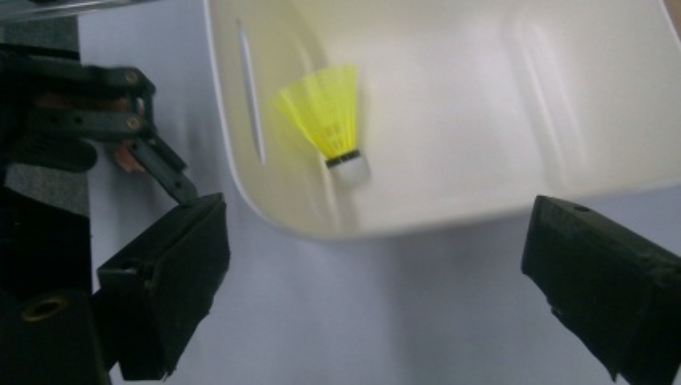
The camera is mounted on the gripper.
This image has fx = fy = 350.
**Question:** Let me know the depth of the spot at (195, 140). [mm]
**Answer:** 288 mm

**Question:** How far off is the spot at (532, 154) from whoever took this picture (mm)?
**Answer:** 280 mm

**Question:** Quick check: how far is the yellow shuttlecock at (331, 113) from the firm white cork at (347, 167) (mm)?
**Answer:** 42 mm

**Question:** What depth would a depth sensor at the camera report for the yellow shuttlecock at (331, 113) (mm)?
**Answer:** 254 mm

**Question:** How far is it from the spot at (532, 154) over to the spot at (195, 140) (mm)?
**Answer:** 275 mm

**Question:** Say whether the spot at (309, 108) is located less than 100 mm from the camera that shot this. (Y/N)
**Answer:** N

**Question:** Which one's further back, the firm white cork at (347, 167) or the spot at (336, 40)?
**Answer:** The spot at (336, 40)

